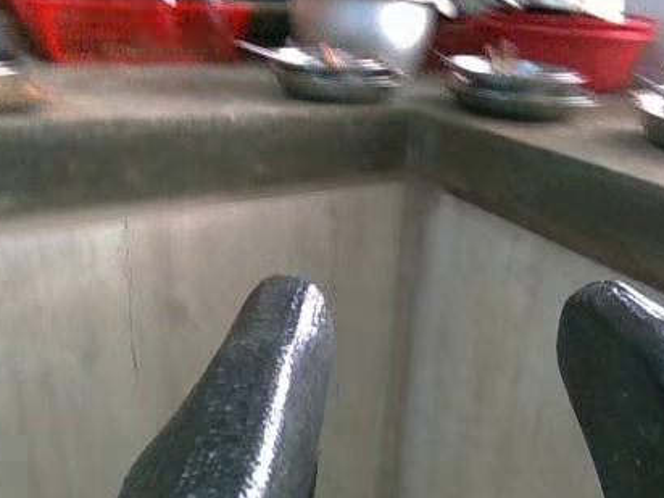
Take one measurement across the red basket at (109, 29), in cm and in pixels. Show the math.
Physical size ≈ 27.1 cm
Edge pixels: (24, 25), (239, 36)
Apparent size = √((239 − 24)² + (36 − 25)²) = 215 px
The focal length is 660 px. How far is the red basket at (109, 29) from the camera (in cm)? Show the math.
Depth = focal length × physical size ÷ apparent size = 660 × 27.1 ÷ 215 = 83.2 cm
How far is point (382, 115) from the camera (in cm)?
72.8
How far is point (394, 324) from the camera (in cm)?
85.1
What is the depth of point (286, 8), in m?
1.05
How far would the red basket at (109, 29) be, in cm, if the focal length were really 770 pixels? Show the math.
Depth = focal length × physical size ÷ apparent size = 770 × 27.1 ÷ 215 = 97.1 cm
